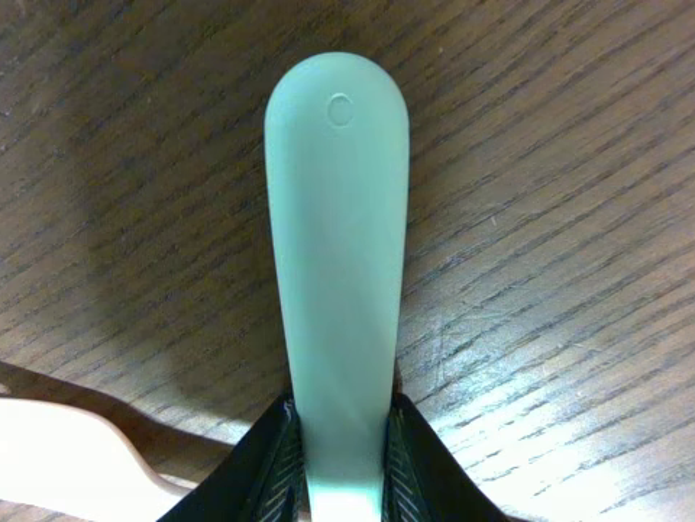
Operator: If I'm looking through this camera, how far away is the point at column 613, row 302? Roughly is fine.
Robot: In this image, the depth of the point at column 613, row 302 is roughly 89mm.
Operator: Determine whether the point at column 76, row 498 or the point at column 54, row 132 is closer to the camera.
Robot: The nearer to the camera, of the point at column 76, row 498 and the point at column 54, row 132, is the point at column 54, row 132.
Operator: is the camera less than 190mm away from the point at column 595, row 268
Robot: yes
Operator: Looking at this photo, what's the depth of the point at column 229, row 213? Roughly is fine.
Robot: From where the picture was taken, the point at column 229, row 213 is about 81mm away.
